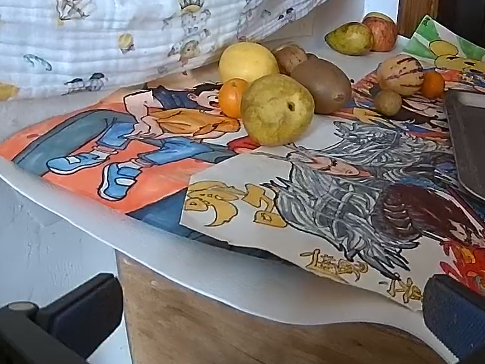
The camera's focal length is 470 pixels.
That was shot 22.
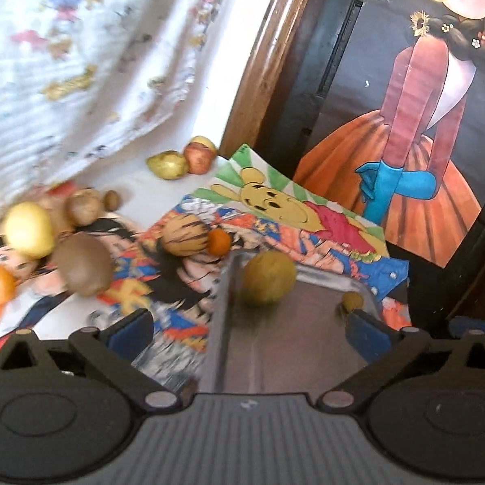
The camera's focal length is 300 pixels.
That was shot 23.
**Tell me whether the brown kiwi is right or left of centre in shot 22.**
Right

